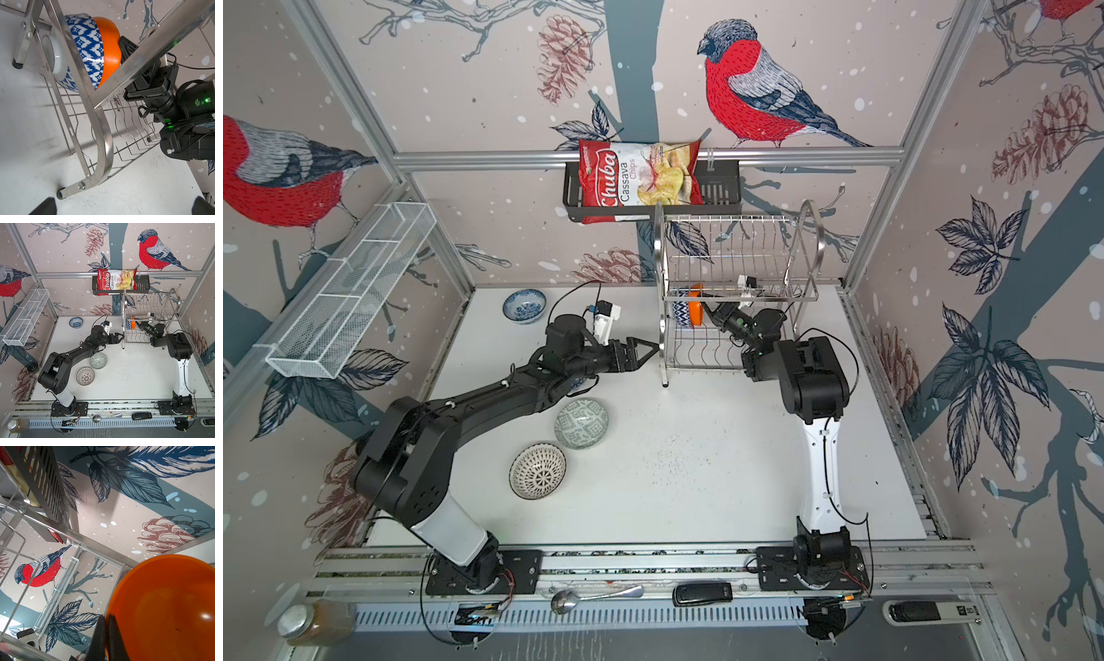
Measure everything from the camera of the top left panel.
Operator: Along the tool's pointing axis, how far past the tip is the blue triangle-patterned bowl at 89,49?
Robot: 14.8 cm.
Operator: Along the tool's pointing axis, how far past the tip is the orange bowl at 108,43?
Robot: 16.8 cm.
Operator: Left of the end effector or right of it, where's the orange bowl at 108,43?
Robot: Left.
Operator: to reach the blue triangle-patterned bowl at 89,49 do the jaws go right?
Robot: No.
